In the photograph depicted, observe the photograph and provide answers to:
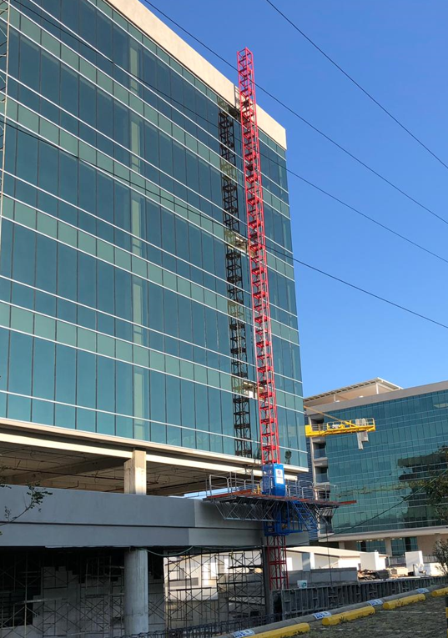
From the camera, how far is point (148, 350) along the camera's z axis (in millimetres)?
37750

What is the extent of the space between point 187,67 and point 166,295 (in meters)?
15.9

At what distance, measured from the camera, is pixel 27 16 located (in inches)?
1342

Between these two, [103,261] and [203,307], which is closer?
[103,261]

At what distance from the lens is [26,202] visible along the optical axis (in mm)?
32406

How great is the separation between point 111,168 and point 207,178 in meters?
9.65

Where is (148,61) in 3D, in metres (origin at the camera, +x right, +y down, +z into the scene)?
(-4.47, -15.18, 42.56)

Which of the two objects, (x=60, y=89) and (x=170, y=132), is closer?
(x=60, y=89)

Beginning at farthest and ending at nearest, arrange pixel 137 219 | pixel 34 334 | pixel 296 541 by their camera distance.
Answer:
pixel 296 541 > pixel 137 219 > pixel 34 334

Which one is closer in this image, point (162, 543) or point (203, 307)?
point (162, 543)

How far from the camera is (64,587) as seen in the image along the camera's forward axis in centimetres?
3891

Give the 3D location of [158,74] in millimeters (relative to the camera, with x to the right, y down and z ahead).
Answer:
(-3938, -14606, 43188)

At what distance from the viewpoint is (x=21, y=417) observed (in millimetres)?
29906

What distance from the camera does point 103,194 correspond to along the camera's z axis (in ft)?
121

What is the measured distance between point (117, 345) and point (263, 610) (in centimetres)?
1866

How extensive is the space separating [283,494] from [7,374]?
19.7 meters

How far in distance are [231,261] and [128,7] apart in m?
16.2

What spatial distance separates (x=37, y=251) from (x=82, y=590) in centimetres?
1963

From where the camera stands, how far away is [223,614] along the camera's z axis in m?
48.7

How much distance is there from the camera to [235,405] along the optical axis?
4403cm

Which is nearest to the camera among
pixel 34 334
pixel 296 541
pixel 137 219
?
pixel 34 334

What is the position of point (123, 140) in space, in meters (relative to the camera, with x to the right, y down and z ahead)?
(-5.44, -9.70, 39.28)

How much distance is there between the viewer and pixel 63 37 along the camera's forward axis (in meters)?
36.2
